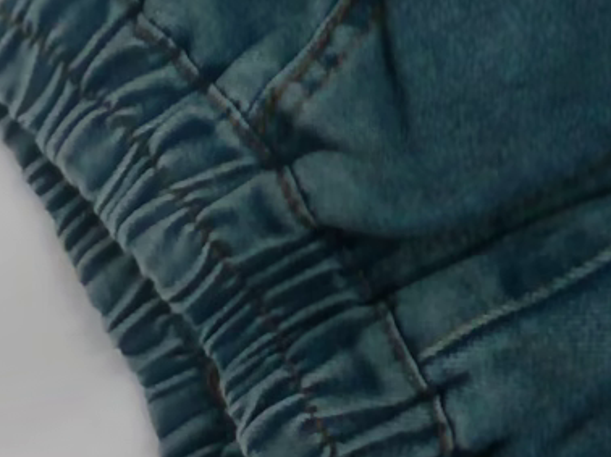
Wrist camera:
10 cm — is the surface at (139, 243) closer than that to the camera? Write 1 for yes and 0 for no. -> 0
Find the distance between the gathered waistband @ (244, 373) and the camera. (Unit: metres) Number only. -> 0.216
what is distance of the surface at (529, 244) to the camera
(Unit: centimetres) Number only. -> 21.2
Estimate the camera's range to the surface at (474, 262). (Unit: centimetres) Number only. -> 21.4
